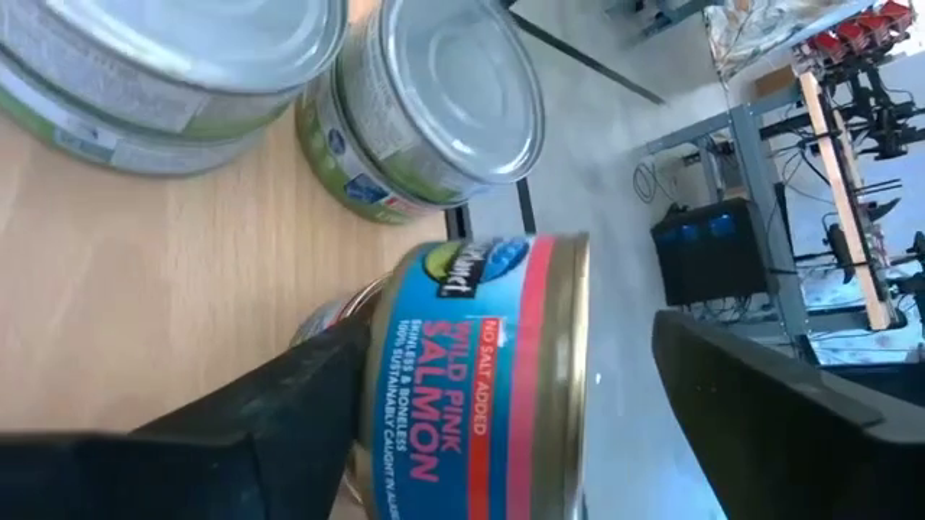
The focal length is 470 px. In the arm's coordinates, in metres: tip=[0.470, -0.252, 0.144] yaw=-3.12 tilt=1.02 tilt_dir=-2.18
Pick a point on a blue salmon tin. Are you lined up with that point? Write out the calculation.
Blue salmon tin: pixel (484, 379)
Where the gripper would land, going straight down: (309, 384)
Offset right in the image ≈ -0.019 m (as if seen from straight overhead; perspective puts the point's pixel right of the landing spot)
Offset up in the image ≈ -0.012 m
Image right, in the arm's axes = (cos(yaw), sin(yaw)) = (cos(-3.12), sin(-3.12)) = (-1.000, -0.022)
Image up, in the arm's axes = (-sin(yaw), cos(yaw)) = (0.022, -1.000)
Move = offset right × image right + offset up × image up = -0.019 × (-1.000, -0.022) + (-0.012) × (0.022, -1.000) = (0.019, 0.012) m
Target = tip + move = (0.470, -0.252) + (0.019, 0.012) = (0.489, -0.240) m
Distance to move = √(0.019² + 0.012²) = 0.022 m
Lined up (within 0.02 m)? 0.022 ≥ 0.02, so no
